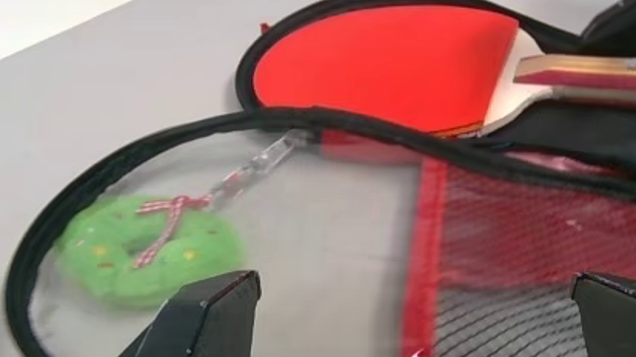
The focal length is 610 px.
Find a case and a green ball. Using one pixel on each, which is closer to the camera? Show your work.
Case: at (522, 283), depth ≈ 22.6 cm
Green ball: at (137, 245), depth ≈ 25.2 cm
Comparison: 22.6 < 25.2
Closer to the camera: case
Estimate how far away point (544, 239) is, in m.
0.243
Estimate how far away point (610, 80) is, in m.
0.308
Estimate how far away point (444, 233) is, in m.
0.247
